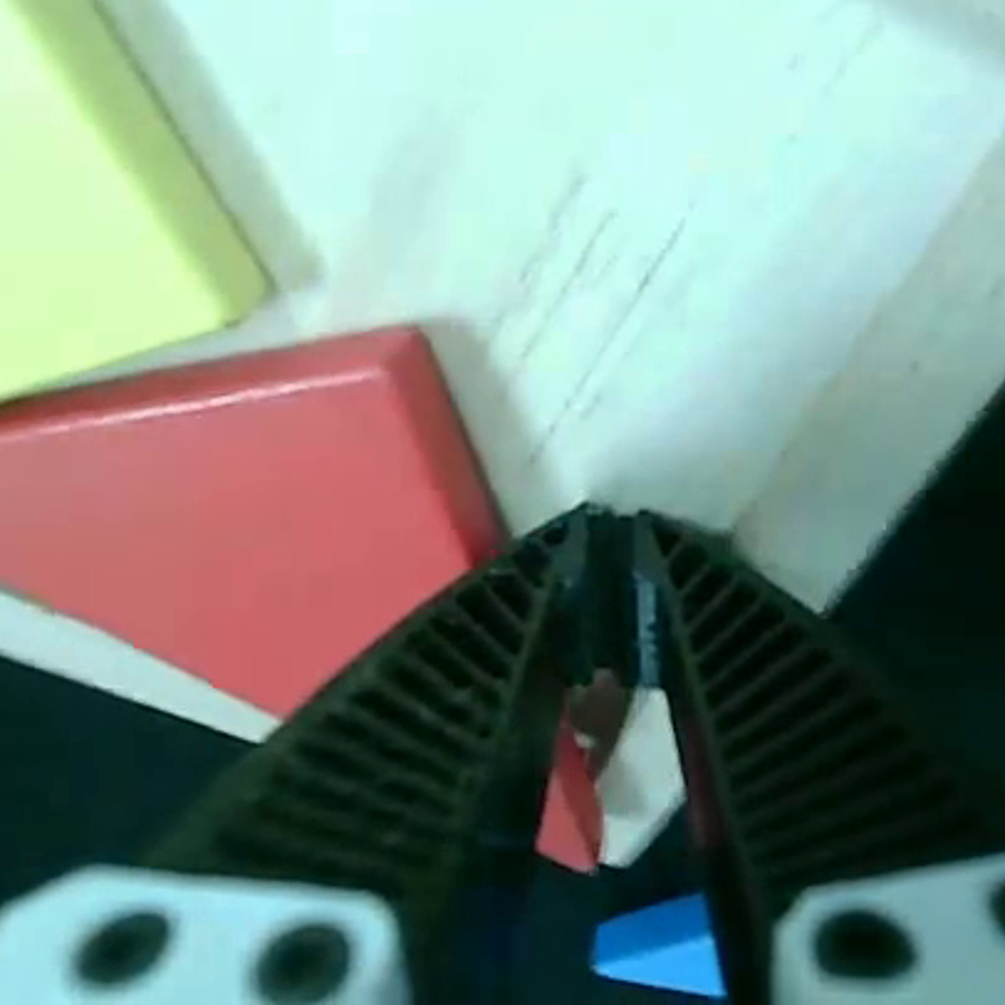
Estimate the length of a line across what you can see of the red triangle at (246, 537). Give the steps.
Actual size ≈ 5.9 cm
Edge pixels: (8, 585), (484, 490)
Size in pixels = √((484 − 8)² + (585 − 490)²) = 485 px
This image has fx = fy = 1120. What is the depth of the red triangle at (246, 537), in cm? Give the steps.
Distance from the camera = focal length × actual size ÷ size in pixels = 1120 × 5.9 ÷ 485 = 13.6 cm
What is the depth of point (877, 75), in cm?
10.2
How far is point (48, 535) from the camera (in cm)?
12.9
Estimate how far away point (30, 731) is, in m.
0.158
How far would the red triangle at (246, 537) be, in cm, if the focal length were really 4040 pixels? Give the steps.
Distance from the camera = focal length × actual size ÷ size in pixels = 4040 × 5.9 ÷ 485 = 49.1 cm
